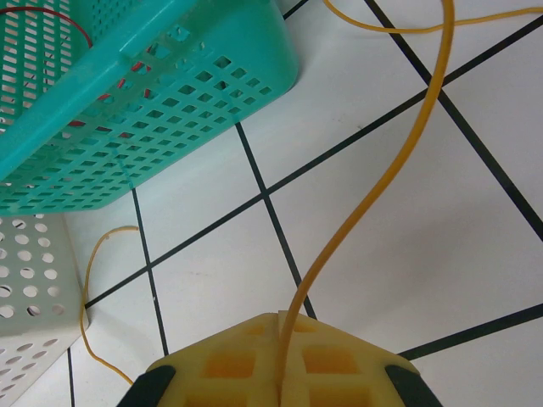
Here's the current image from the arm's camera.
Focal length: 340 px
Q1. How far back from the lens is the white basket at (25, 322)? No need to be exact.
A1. I'd say 8 in.

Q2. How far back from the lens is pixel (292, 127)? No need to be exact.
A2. I'd say 7 in.

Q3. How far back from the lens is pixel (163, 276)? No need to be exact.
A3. I'd say 9 in.

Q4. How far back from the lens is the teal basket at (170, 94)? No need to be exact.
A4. I'd say 6 in.

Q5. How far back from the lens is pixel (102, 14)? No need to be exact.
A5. I'd say 13 in.

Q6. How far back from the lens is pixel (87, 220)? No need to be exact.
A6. I'd say 11 in.

